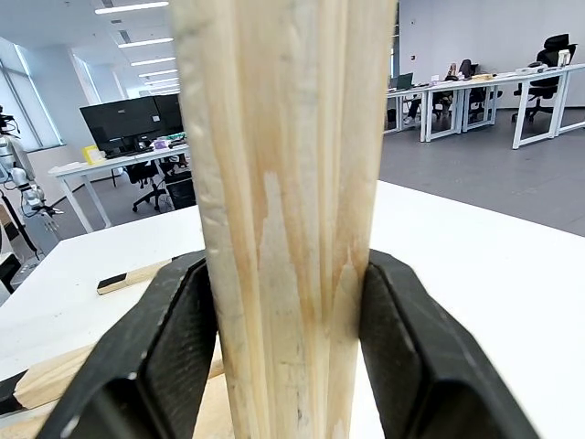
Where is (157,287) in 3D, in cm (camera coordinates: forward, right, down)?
(6.5, -3.0, 1.2)

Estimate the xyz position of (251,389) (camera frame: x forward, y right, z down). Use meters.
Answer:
(0.077, -0.010, 0.042)

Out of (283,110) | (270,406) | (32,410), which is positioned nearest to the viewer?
(283,110)

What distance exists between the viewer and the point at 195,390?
6.9 cm

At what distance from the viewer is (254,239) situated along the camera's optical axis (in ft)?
0.206

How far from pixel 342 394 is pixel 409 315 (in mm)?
41

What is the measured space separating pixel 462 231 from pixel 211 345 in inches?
15.21

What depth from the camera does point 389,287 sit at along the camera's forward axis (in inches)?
2.51

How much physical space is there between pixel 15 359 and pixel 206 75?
15.77 inches

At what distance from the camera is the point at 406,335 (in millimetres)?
56

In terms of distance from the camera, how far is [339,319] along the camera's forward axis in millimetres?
72

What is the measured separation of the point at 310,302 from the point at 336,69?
0.166ft

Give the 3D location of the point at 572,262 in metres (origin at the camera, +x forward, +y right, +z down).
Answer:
(0.275, 0.284, 0.025)

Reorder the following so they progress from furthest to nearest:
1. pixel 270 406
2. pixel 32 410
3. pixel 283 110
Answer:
pixel 32 410 > pixel 270 406 > pixel 283 110

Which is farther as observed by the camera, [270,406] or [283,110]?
[270,406]

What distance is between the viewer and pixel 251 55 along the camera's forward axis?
0.169 ft

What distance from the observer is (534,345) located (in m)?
0.208

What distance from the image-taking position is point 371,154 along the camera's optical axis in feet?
0.208

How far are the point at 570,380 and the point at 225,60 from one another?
10.48 inches

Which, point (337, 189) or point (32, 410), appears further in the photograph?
point (32, 410)

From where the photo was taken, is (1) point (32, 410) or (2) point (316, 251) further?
(1) point (32, 410)

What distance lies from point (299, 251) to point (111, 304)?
37.9 cm

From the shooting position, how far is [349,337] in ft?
0.253
